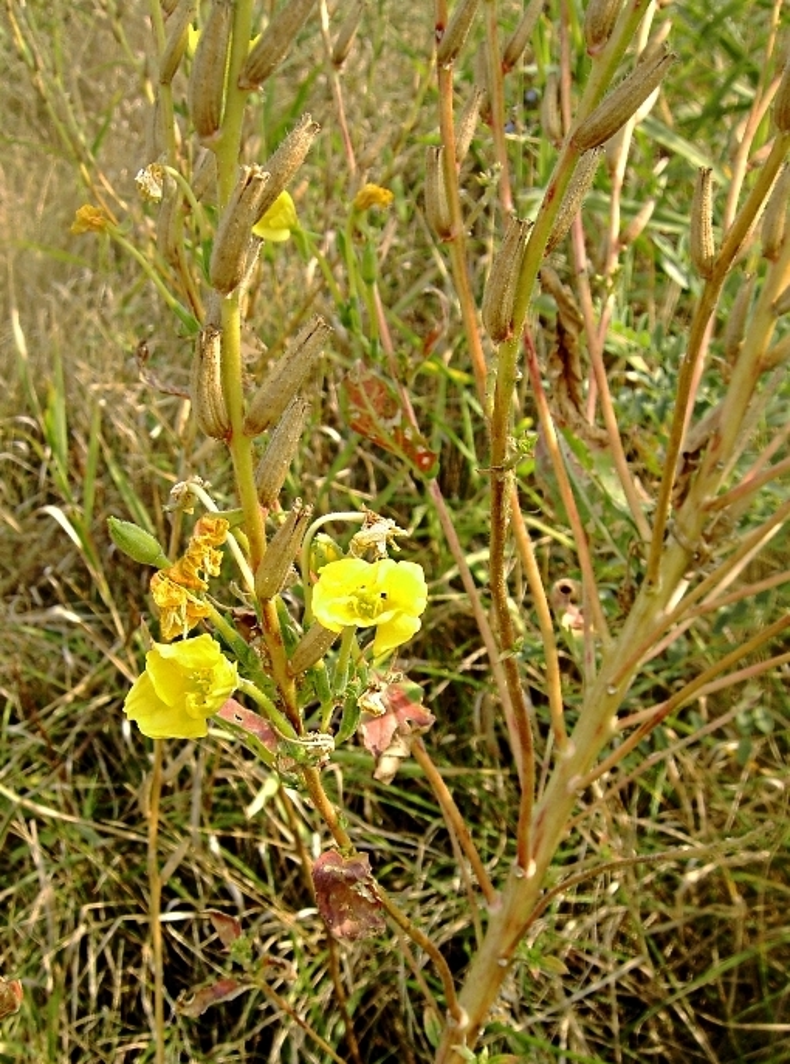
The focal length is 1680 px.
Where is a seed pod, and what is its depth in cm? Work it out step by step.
Location: (237, 229)
Edge pixels: (219, 290), (256, 166)
Size in pixels = sqrt((256 - 219)^2 + (290 - 166)^2) = 129 px
Physical size ≈ 2.8 cm
Depth = focal length * physical size / size in pixels = 1680 * 2.8 / 129 = 36.5 cm
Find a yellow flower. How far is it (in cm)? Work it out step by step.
Location: (372, 598)
Edge pixels: (313, 590), (425, 606)
Size in pixels = sqrt((425 - 313)^2 + (606 - 590)^2) = 113 px
Physical size ≈ 2.7 cm
Depth = focal length * physical size / size in pixels = 1680 * 2.7 / 113 = 40.1 cm
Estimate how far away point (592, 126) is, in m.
0.378
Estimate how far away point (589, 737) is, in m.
0.541
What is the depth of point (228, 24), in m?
0.355
